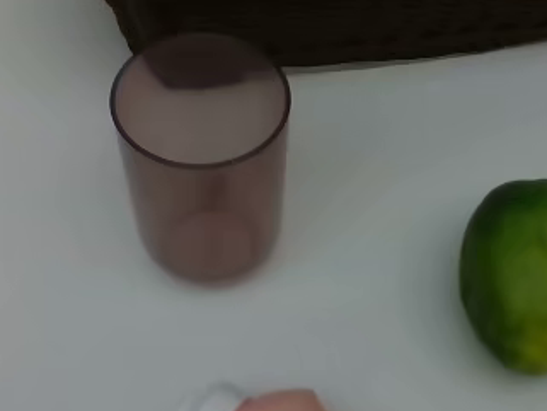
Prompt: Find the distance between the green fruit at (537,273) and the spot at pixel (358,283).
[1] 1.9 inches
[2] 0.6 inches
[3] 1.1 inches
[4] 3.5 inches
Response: 4

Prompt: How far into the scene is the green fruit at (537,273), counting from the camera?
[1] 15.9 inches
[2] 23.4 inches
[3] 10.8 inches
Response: 1

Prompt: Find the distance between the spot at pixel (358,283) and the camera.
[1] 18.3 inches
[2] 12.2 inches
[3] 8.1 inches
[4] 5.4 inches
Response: 1

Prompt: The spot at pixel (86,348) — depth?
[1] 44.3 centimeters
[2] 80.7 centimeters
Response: 1

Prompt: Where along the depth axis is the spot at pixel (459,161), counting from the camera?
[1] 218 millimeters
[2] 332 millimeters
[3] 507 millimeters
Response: 3

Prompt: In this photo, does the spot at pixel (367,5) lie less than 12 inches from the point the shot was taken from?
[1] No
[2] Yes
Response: 1

